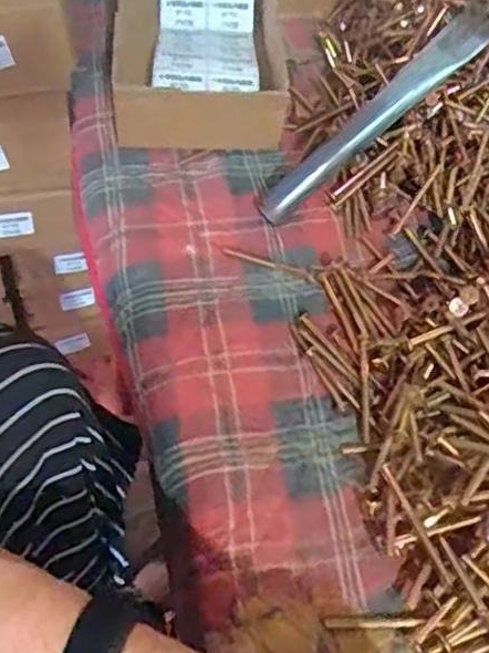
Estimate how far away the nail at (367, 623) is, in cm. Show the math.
Endpoints: (324, 623), (424, 623)
True size ≈ 5.3 cm
Size in pixels = 424 − 324 = 100 px
Focal length ≈ 690 px
Depth = focal length × true size / size in pixels = 690 × 5.3 / 100 = 36.6 cm
